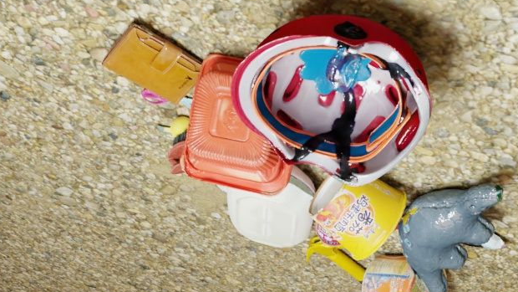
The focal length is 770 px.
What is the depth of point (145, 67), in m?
1.113
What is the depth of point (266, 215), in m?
1.359
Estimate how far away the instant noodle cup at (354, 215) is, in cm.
124.5
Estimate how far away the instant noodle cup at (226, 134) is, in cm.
106.5
